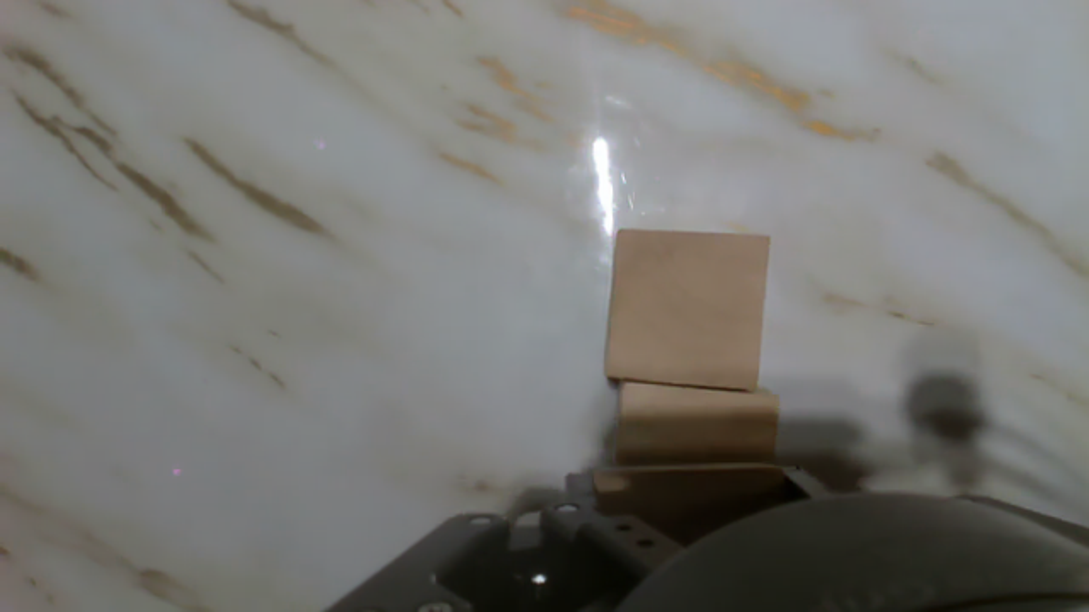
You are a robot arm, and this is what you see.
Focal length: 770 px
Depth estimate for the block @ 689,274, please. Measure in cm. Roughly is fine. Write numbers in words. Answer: Twenty-four centimetres
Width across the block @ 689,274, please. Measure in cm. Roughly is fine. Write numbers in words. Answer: Five centimetres
